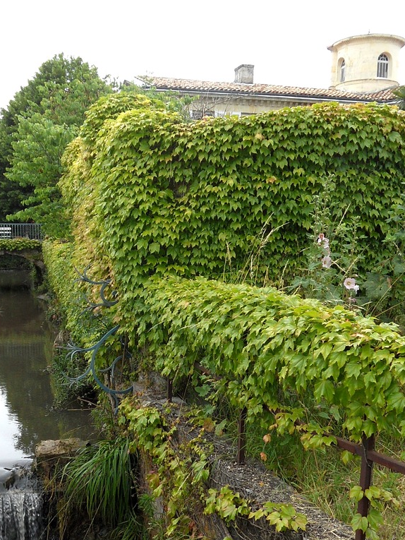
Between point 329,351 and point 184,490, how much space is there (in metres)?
2.21

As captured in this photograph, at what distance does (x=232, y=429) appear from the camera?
4834mm

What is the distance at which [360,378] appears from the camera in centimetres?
284

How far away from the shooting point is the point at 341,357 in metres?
2.95

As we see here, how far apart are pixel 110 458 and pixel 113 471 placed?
18 centimetres

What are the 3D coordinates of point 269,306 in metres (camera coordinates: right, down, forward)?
(0.44, 0.24, 4.01)

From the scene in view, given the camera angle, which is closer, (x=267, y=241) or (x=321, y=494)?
(x=321, y=494)

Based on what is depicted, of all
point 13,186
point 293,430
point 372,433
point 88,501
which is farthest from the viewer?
point 13,186

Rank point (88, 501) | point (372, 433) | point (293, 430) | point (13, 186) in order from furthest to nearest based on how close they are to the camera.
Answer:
point (13, 186) → point (88, 501) → point (293, 430) → point (372, 433)

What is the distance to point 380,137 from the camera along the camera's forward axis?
7.32 m

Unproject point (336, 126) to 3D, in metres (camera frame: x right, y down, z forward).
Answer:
(1.54, -1.64, 7.24)

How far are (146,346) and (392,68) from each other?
111 ft

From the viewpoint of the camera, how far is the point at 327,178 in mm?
7189

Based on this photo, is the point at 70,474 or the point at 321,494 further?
the point at 70,474

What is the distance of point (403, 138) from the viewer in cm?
746

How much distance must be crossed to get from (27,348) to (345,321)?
1362 centimetres

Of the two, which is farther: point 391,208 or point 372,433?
point 391,208

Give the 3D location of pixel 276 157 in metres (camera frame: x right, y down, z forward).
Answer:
(0.85, -1.28, 7.12)

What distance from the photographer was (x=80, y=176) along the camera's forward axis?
10308mm

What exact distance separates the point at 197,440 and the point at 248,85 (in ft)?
87.6

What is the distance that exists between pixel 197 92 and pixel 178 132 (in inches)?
796

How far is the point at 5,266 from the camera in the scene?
3725 cm

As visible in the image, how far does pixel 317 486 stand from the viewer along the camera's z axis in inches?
152
